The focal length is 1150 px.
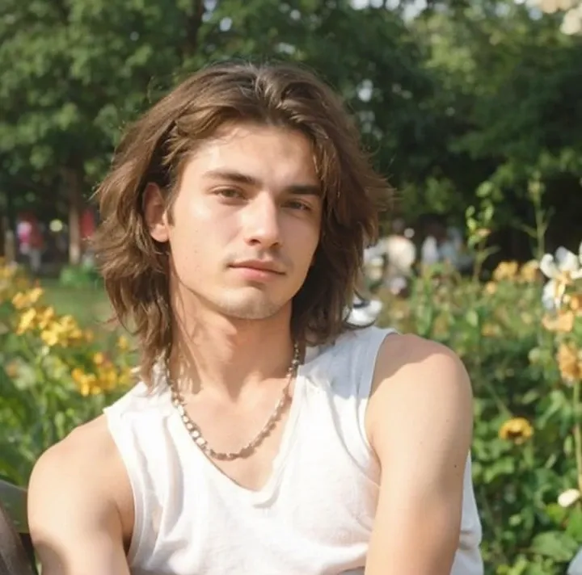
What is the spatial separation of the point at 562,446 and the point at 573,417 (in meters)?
0.21

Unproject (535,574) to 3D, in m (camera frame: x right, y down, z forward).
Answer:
(0.63, 0.74, 2.96)

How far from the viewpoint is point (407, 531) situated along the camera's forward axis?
1.61 m

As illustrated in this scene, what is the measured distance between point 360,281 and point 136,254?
421 millimetres

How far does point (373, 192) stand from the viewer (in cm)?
195

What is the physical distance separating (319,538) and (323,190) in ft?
1.73

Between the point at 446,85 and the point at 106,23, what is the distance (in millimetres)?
7836

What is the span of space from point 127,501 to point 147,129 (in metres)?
0.61

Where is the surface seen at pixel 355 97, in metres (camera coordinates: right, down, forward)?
(1.10, -3.26, 19.64)

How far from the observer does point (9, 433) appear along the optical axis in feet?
10.2

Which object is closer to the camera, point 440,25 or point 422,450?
point 422,450

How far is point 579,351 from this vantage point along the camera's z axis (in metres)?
2.93

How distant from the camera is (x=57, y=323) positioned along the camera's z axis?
10.5 feet

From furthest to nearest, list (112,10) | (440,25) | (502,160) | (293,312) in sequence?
(440,25) > (502,160) > (112,10) > (293,312)

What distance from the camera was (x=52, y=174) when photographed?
2509cm

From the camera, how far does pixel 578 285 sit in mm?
2869

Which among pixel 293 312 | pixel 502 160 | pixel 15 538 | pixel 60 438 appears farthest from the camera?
pixel 502 160

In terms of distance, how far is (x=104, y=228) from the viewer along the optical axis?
2.02 m

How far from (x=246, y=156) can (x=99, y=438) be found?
1.60 feet

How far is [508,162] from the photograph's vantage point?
2058cm

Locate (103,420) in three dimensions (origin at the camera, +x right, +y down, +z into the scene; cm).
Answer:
(-30, 21, 180)

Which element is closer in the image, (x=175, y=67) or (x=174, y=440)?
(x=174, y=440)

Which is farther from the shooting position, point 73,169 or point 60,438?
point 73,169
